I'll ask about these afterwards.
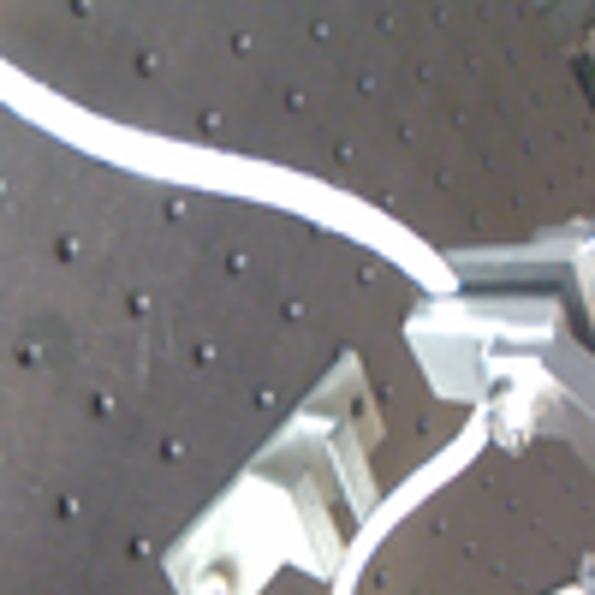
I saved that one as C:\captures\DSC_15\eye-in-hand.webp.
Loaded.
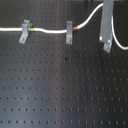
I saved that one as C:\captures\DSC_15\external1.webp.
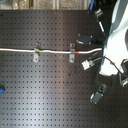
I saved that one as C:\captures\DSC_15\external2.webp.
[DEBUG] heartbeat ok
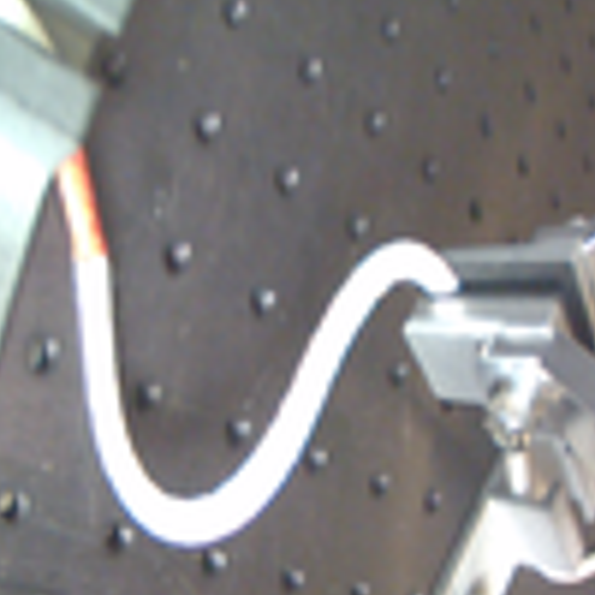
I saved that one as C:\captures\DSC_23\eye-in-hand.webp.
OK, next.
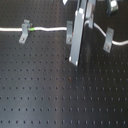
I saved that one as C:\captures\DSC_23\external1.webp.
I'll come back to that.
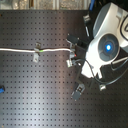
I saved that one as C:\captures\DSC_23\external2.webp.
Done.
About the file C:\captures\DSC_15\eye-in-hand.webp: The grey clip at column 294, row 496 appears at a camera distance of 176 mm.
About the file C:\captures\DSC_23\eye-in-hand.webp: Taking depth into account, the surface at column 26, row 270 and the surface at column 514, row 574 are 185 mm apart.
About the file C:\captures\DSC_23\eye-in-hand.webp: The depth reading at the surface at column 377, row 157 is 176 mm.
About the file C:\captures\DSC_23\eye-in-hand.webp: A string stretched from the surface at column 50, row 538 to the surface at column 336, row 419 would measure 78 mm.
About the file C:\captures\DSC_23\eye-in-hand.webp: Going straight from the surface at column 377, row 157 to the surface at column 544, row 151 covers 93 mm.
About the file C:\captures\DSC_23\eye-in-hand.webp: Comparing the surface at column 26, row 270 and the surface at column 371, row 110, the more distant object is the surface at column 371, row 110.
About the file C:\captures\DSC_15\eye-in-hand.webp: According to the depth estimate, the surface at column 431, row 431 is 249 mm from the camera.
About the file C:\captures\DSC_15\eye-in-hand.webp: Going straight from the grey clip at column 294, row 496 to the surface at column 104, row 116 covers 99 mm.
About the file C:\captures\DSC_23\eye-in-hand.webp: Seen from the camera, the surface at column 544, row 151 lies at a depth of 230 mm.
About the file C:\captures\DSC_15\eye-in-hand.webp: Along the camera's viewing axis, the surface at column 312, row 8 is 218 mm out.
